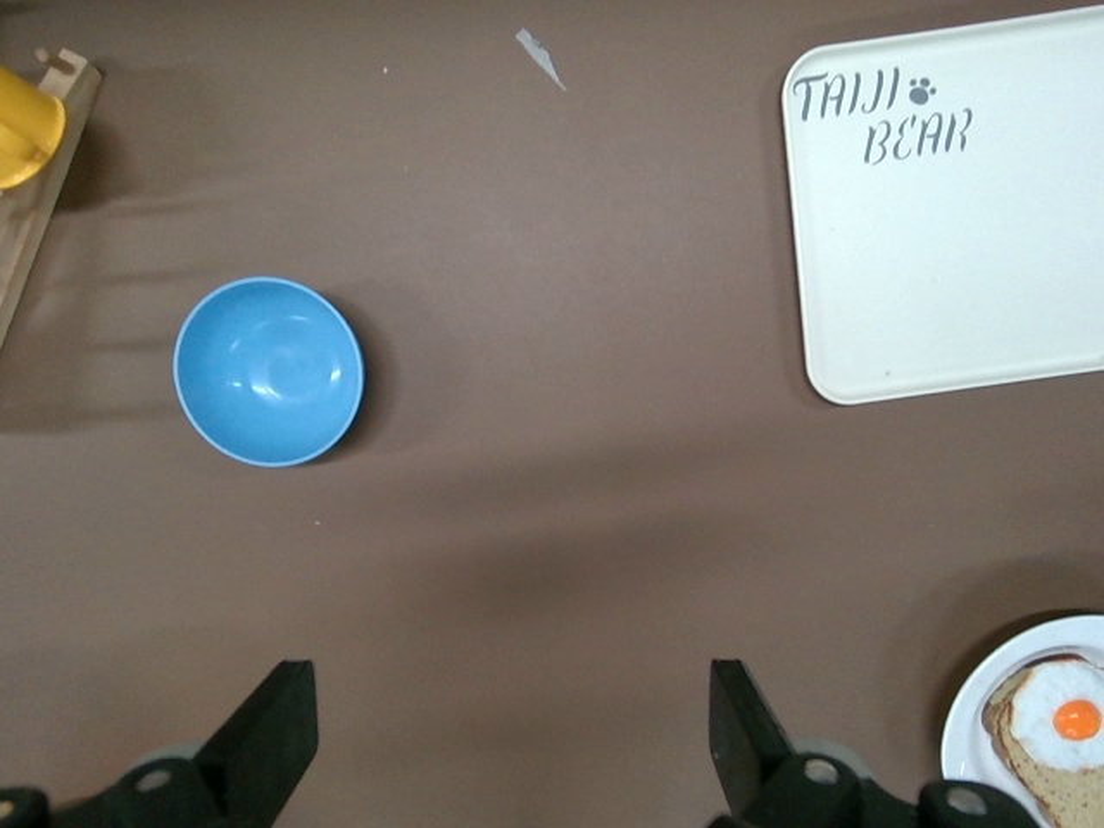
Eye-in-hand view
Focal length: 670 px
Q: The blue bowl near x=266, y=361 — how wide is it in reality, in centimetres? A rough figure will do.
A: ~14 centimetres
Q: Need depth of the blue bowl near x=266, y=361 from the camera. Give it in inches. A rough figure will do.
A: ~20 inches
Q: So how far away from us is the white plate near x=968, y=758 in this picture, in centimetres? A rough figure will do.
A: ~55 centimetres
